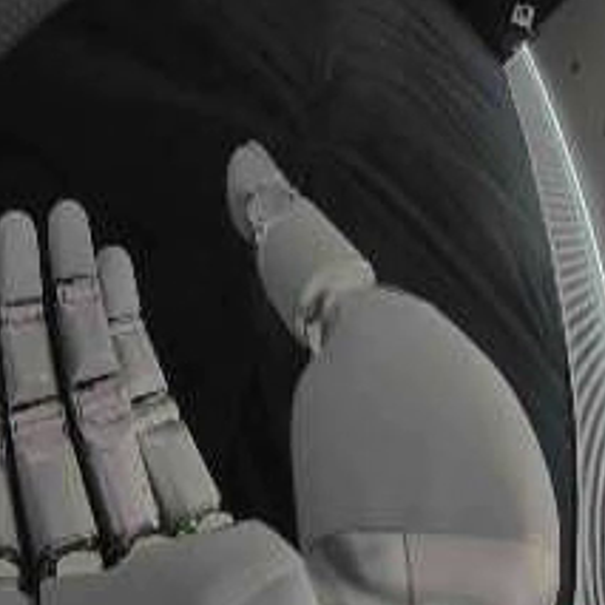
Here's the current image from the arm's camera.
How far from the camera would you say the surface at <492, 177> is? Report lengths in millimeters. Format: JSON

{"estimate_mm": 1570}

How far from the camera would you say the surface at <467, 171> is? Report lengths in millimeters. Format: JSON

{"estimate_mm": 1401}

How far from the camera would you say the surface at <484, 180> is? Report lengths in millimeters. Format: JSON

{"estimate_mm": 1490}

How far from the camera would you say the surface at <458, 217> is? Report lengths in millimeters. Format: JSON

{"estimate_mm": 1228}

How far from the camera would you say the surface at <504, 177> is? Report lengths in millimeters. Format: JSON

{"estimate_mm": 1673}

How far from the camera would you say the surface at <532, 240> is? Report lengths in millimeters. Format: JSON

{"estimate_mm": 1669}

